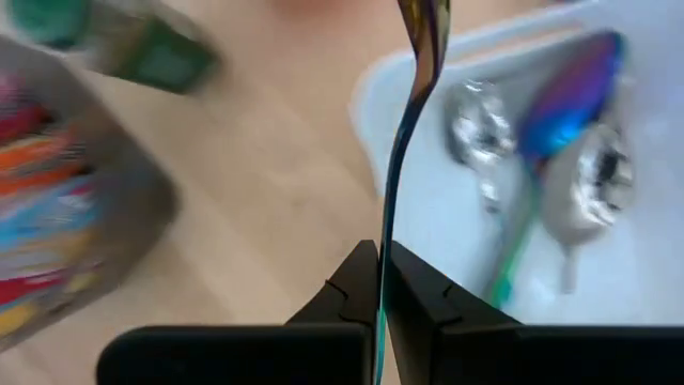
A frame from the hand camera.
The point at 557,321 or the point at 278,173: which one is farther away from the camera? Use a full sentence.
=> Of the two, the point at 557,321 and the point at 278,173, the farther is the point at 278,173.
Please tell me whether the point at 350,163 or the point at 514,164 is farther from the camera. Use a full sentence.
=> Of the point at 350,163 and the point at 514,164, the camera is farther from the point at 350,163.
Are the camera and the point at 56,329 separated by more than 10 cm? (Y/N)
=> Y
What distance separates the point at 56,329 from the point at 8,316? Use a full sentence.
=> As the crow flies, the point at 56,329 to the point at 8,316 is 15.3 cm.
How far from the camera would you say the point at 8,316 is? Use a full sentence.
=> Looking through the camera, the point at 8,316 is about 18.7 cm away.
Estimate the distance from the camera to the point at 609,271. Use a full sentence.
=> The camera is separated from the point at 609,271 by 19.4 cm.
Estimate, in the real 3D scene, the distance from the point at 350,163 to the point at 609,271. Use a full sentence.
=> The actual distance between the point at 350,163 and the point at 609,271 is close to 16.5 cm.
